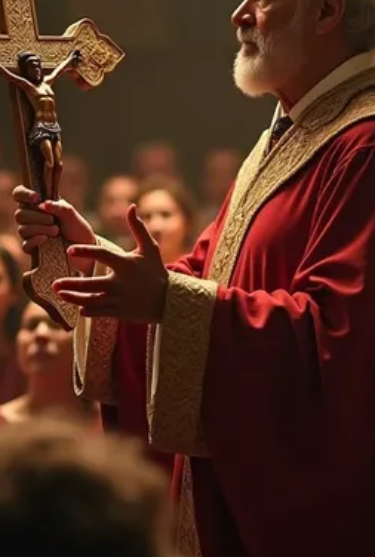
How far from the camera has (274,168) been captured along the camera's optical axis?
658 centimetres

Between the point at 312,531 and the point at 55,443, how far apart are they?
2.87 metres

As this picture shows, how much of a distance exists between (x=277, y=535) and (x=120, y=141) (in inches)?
762

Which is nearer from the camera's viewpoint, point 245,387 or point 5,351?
point 245,387

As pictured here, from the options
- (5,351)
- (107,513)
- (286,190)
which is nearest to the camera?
(107,513)

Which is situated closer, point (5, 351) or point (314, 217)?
point (314, 217)

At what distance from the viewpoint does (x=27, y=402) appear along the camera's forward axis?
10.9 m

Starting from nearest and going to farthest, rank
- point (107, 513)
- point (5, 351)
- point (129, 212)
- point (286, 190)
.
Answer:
point (107, 513) < point (129, 212) < point (286, 190) < point (5, 351)

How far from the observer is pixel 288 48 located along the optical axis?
21.2 ft

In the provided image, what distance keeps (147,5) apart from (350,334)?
19535 millimetres

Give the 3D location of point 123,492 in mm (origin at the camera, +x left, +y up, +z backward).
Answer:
(66, -220, -2888)

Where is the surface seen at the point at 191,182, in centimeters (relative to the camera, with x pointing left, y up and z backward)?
(-4, 83, -2444)

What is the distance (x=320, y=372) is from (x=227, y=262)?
31.5 inches

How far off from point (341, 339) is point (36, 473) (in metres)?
2.90

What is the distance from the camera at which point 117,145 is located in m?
25.0

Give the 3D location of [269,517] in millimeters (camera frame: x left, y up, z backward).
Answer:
(-168, -493, -5771)

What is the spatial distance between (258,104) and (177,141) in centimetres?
91

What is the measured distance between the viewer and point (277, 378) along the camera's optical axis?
18.9 ft

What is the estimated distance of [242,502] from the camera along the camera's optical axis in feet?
19.0

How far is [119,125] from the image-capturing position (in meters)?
25.1

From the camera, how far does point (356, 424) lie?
227 inches

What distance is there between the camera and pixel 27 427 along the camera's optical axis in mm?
3097

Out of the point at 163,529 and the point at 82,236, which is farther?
the point at 82,236
